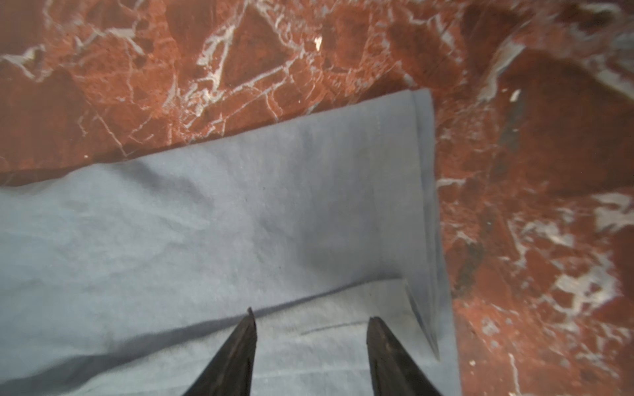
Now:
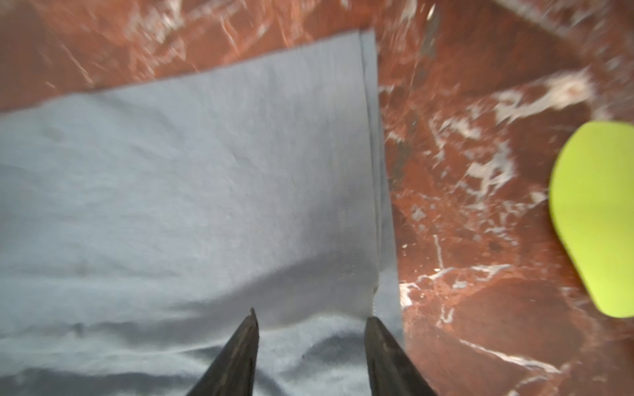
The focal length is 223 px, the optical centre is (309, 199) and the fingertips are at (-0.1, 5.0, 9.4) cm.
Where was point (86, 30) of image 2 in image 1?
[122, 101]
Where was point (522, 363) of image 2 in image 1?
out of view
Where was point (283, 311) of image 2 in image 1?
out of view
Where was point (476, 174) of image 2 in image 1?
[567, 288]
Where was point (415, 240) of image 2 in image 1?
[486, 358]
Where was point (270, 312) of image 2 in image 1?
out of view
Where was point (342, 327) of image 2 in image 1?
out of view
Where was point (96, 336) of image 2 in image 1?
out of view
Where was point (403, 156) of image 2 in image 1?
[474, 260]
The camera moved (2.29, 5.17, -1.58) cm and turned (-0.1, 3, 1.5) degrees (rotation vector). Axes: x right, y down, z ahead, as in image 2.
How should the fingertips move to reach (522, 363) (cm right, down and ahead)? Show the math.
In image 1: out of view, so can't triangulate
Estimated depth ≈ 13.4 cm
Right of the camera ≈ 12.9 cm
Down from the camera ≈ 9.2 cm
Offset = (right, down, depth) − fingertips = (12.9, 9.2, 13.4) − (-0.1, 5.0, 9.4) = (13.0, 4.2, 4.0) cm
Between the fingers? no
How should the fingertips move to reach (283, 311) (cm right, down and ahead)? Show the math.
In image 1: out of view, so can't triangulate
Estimated depth ≈ 14.6 cm
Right of the camera ≈ -1.7 cm
Down from the camera ≈ 6.9 cm
Offset = (right, down, depth) − fingertips = (-1.7, 6.9, 14.6) − (-0.1, 5.0, 9.4) = (-1.6, 1.9, 5.2) cm
Between the fingers? no
